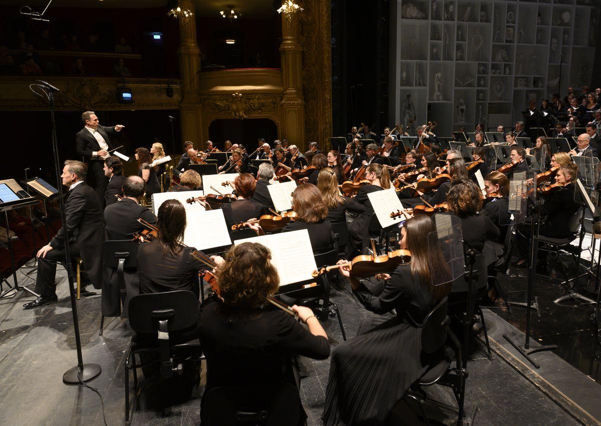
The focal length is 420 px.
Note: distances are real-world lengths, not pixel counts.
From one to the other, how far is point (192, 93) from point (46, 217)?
923cm

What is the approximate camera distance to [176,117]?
15125 mm

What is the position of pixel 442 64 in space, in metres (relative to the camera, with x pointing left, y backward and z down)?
(-4.68, -13.94, -4.87)

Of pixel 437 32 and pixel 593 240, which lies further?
pixel 437 32

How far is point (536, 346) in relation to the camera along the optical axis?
3773mm

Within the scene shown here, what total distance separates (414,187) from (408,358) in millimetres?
4335

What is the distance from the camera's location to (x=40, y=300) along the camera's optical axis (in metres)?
4.91

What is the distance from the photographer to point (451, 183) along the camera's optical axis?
17.3 feet

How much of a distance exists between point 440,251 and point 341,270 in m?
0.81

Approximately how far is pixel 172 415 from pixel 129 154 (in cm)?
1301

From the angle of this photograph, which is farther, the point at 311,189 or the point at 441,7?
the point at 441,7

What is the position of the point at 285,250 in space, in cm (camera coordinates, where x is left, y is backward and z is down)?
(11, -313, 27)

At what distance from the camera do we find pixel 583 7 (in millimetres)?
14664

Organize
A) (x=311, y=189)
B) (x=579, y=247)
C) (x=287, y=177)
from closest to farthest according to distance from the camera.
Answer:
1. (x=311, y=189)
2. (x=579, y=247)
3. (x=287, y=177)

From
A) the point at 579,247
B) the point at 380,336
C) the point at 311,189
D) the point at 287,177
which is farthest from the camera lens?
the point at 287,177

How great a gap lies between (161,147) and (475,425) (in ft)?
23.1

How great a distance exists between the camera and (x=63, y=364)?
3742 mm

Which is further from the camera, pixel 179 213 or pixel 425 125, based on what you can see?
pixel 425 125

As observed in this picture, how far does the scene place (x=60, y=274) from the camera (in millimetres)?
5855

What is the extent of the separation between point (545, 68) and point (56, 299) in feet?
52.6

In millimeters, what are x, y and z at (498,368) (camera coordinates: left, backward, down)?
(-1626, -3484, 1279)

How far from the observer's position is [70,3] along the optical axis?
1436 centimetres

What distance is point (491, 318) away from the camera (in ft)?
14.3
